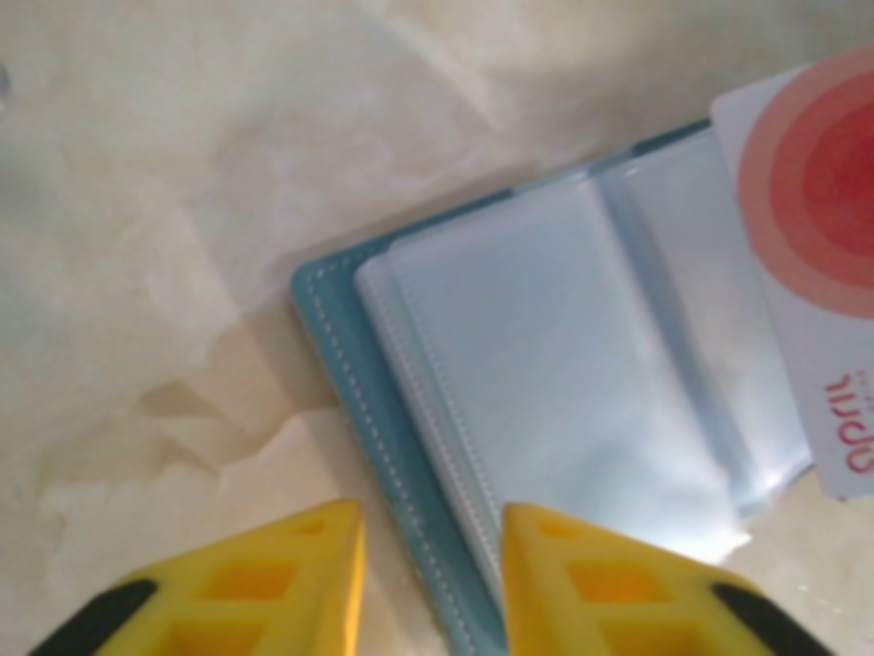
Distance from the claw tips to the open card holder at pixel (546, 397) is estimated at 1.7 inches.
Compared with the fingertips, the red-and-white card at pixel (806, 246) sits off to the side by 3.0 inches to the right.
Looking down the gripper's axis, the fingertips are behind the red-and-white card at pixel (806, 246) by 1.4 inches.
